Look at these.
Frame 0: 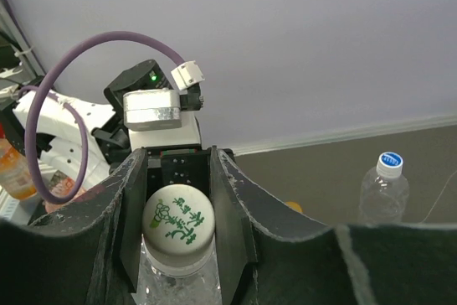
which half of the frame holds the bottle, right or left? right
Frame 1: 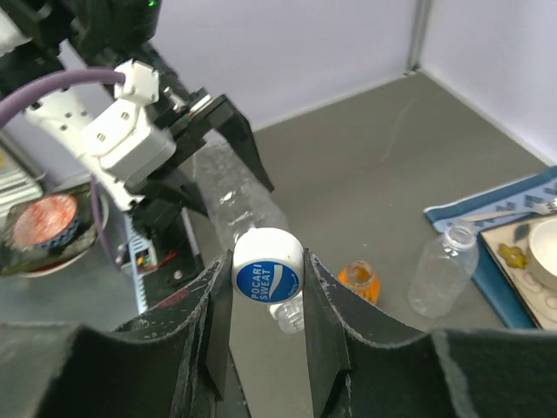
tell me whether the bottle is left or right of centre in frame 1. right
